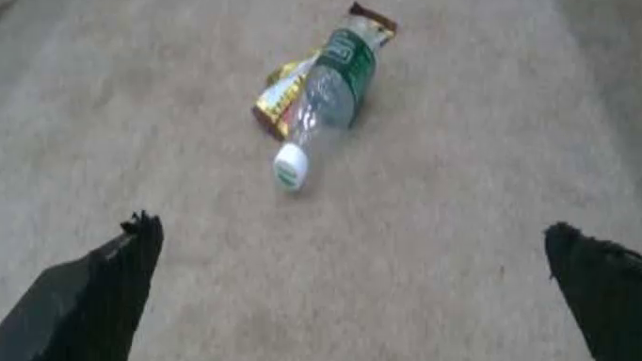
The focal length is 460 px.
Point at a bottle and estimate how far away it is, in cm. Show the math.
Location: (327, 108)
Opposite edges: (303, 91), (355, 116)
Span in pixels = sqrt((355 - 303)**2 + (116 - 91)**2) = 58 px
True span ~ 5.9 cm
Depth = focal length * true span / span in pixels = 460 * 5.9 / 58 = 46.8 cm
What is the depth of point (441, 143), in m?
0.470
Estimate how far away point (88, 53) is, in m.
0.739
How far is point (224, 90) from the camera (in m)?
0.604
